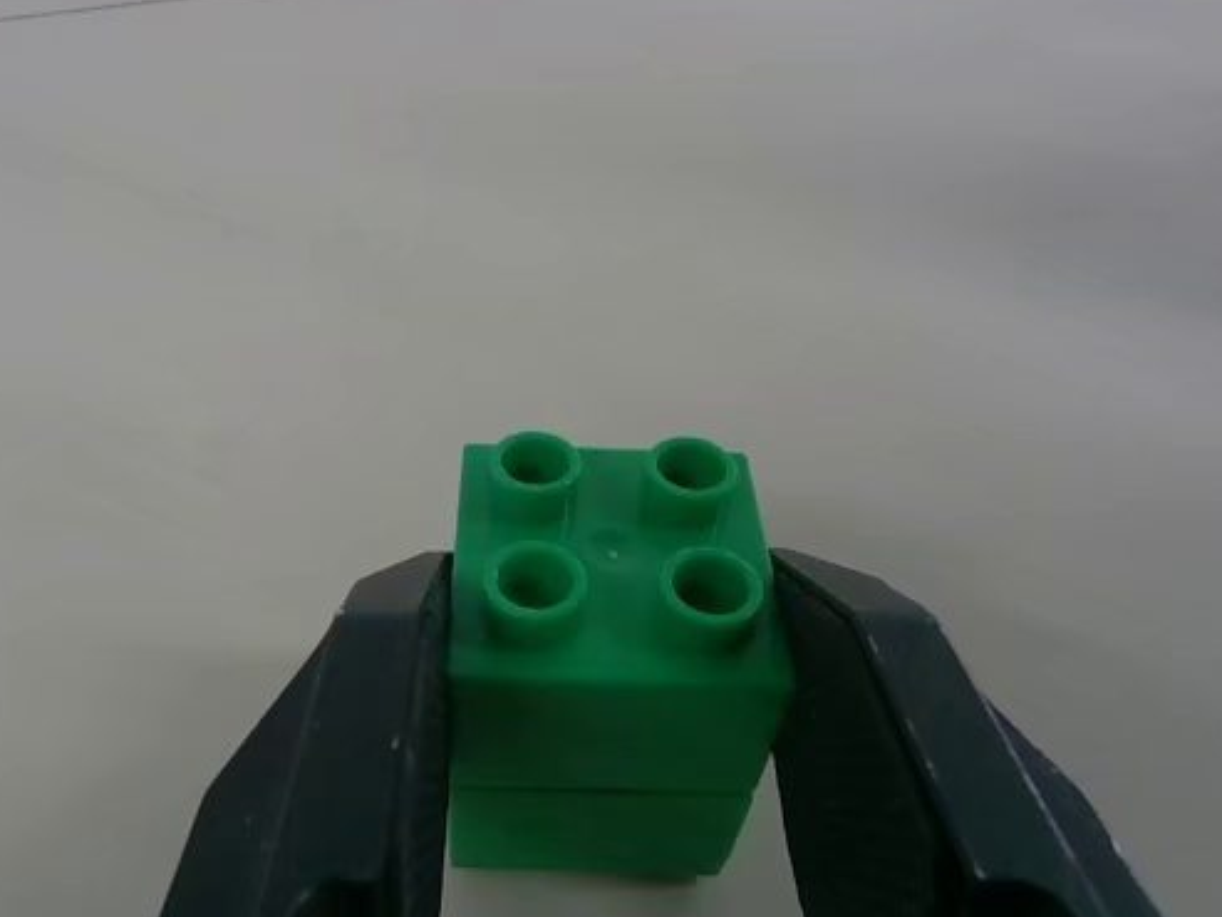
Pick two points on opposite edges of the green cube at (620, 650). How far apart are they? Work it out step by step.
Real span ≈ 4.5 cm
Edges: (613, 876), (628, 450)
Span in pixels = sqrt((628 - 613)^2 + (876 - 450)^2) = 426 px
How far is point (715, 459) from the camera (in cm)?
9.8
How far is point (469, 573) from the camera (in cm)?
9.3
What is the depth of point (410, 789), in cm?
6.6
